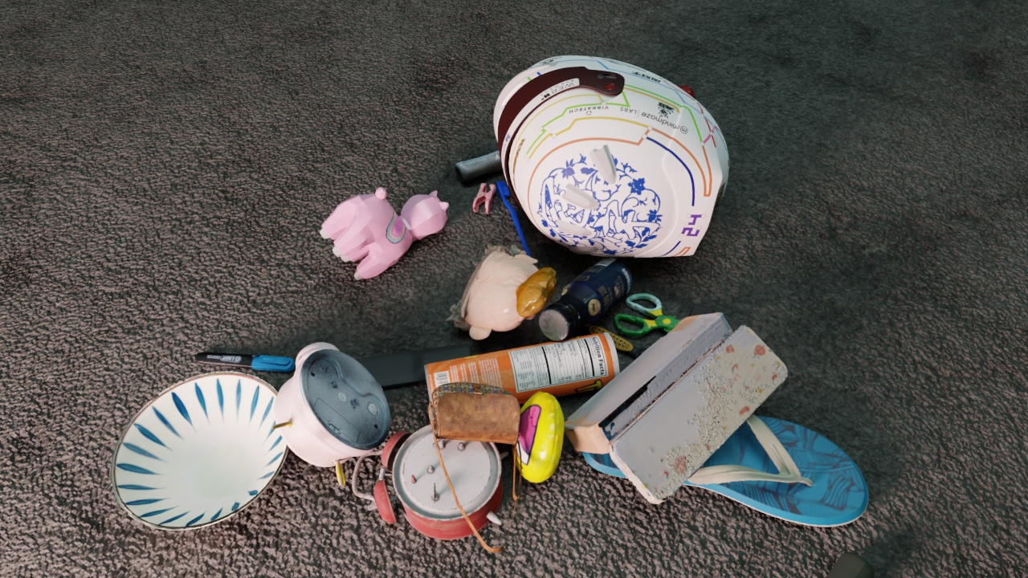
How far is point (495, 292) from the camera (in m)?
0.833
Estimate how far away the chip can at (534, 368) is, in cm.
83.0
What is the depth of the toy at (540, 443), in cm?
76.4
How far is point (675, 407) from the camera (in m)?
0.724
